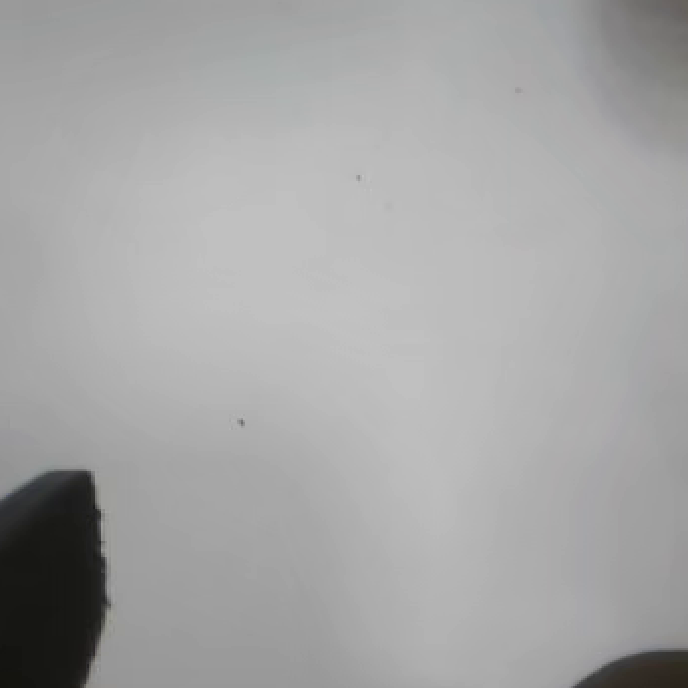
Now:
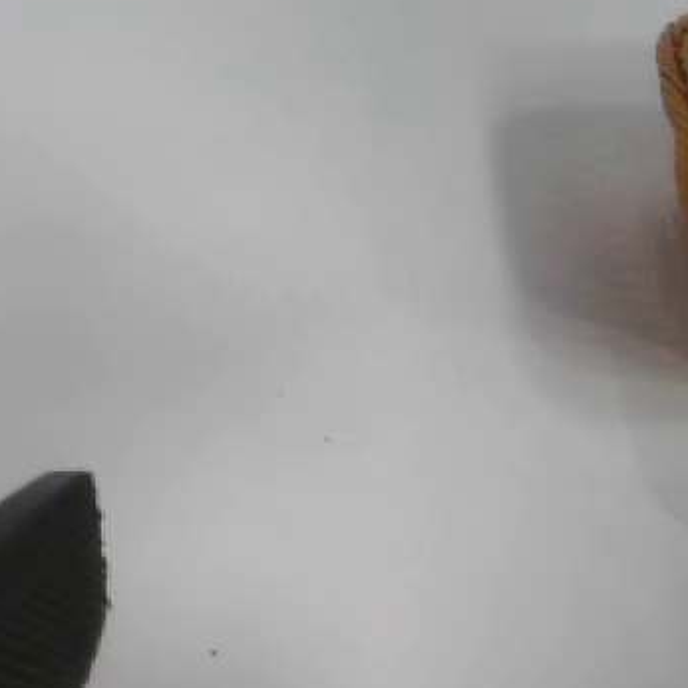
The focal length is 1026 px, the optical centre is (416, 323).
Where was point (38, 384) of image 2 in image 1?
[15, 91]
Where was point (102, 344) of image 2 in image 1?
[87, 39]
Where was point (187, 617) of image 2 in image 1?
[207, 380]
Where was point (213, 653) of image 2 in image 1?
[237, 421]
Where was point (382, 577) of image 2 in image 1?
[423, 340]
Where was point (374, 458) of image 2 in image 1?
[416, 196]
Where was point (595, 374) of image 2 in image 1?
[685, 93]
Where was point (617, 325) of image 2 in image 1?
out of view
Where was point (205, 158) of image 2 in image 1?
out of view
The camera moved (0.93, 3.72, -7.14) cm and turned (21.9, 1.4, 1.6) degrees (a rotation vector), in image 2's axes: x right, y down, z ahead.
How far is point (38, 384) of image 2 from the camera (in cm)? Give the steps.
In image 1: (15, 91)
Lens distortion: small
Without the rotation = (15, 91) rotated by (-21.9, -1.4, -1.6) degrees = (-11, 500)
Disparity in y = 500 − 384 = 116 px
Pixels from centre = 500 − 323 = 177 px
Depth = (focal length × move down − pixels from centre × move ahead) / disparity = (1026 × 3.72 − 177 × (-7.14)) / 116 = (3816.72 − (-1263.78)) / 116 = 5080.5 / 116 = 43.8 cm
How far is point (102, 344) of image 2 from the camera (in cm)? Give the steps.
In image 1: (87, 39)
Lens distortion: small
Without the rotation = (87, 39) rotated by (-21.9, -1.4, -1.6) degrees = (67, 447)
Disparity in y = 447 − 344 = 103 px
Pixels from centre = 447 − 323 = 124 px
Depth = (focal length × move down − pixels from centre × move ahead) / disparity = (1026 × 3.72 − 124 × (-7.14)) / 103 = (3816.72 − (-885.36)) / 103 = 4702.08 / 103 = 45.7 cm
